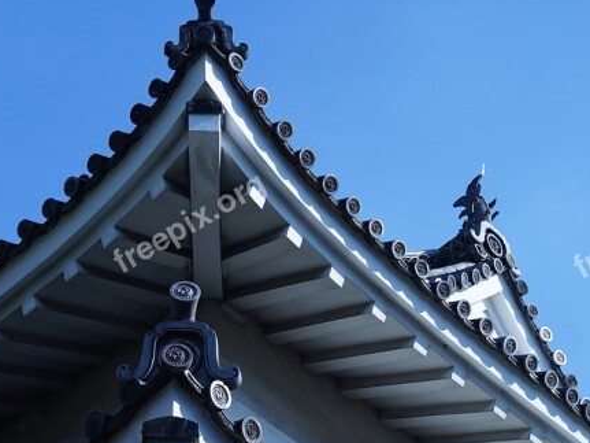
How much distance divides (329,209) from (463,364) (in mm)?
1531

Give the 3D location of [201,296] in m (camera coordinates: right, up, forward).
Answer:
(-0.63, -0.51, 9.58)

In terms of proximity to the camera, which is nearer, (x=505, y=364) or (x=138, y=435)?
(x=138, y=435)

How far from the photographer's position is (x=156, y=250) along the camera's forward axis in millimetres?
9044

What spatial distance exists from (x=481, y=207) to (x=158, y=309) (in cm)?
367

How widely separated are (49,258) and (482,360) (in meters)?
2.94

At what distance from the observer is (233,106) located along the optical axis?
332 inches

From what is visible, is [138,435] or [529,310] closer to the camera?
[138,435]

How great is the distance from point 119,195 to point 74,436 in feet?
7.07

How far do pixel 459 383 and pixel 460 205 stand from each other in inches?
126

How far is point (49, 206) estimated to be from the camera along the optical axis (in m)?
9.02

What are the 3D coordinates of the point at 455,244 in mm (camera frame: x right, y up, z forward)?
(1364, -200, 12274)

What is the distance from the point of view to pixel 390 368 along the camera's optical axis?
978cm

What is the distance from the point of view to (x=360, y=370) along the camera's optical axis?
9.95 m

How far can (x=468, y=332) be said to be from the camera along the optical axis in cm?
953

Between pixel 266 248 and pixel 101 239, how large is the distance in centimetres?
103

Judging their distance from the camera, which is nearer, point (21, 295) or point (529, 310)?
point (21, 295)

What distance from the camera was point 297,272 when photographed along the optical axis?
923 centimetres

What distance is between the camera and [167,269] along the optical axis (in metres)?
9.40

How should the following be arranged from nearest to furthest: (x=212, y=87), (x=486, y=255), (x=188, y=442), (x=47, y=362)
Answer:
(x=188, y=442)
(x=212, y=87)
(x=47, y=362)
(x=486, y=255)

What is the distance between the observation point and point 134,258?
909 centimetres

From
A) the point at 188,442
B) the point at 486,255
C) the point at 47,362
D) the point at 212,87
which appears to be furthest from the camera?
the point at 486,255

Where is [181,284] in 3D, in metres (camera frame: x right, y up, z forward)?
(-0.56, -0.31, 7.07)
